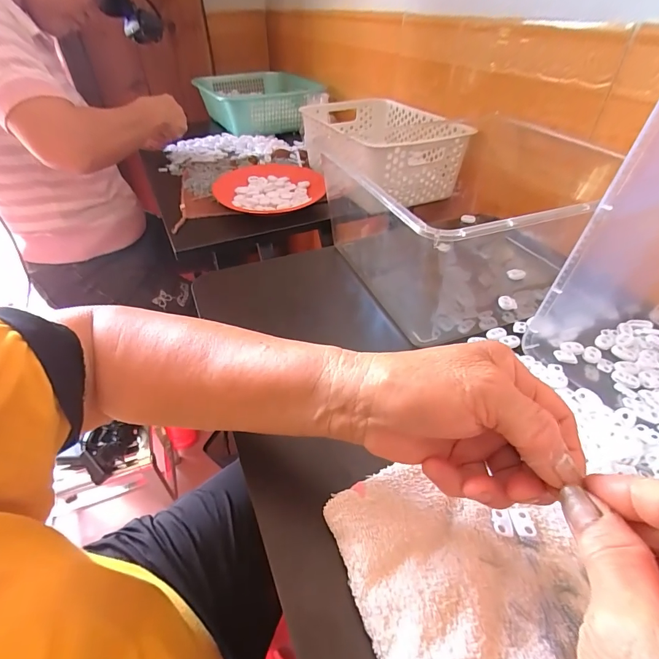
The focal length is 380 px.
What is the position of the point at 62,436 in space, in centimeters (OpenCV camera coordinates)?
(-18.0, 7.2, 25.4)

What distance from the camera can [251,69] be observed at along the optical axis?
4.171 ft

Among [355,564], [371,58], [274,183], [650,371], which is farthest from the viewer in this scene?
[371,58]

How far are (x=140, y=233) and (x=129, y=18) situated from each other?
1.255 ft

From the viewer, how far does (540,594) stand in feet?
0.719

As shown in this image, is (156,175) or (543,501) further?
(156,175)

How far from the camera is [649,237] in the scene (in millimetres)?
356

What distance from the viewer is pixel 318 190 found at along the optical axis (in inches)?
27.23

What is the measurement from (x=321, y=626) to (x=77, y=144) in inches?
25.57

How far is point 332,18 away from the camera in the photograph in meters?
0.911

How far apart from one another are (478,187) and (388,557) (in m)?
0.599

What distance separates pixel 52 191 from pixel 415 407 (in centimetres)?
79.1

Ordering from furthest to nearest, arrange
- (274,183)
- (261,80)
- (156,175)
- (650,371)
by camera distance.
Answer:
(261,80), (156,175), (274,183), (650,371)

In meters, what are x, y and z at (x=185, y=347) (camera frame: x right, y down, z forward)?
(-0.096, 0.012, 0.253)

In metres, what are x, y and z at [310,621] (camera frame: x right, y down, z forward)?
(-0.012, 0.175, 0.225)

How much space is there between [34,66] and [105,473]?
667mm

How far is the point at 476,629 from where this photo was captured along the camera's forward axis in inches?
7.98

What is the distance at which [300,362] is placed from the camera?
22.5 cm

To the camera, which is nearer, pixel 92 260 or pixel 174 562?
pixel 174 562

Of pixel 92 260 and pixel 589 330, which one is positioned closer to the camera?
pixel 589 330

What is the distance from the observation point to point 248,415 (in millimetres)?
246

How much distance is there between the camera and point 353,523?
244mm

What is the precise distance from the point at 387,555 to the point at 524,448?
11.1 centimetres
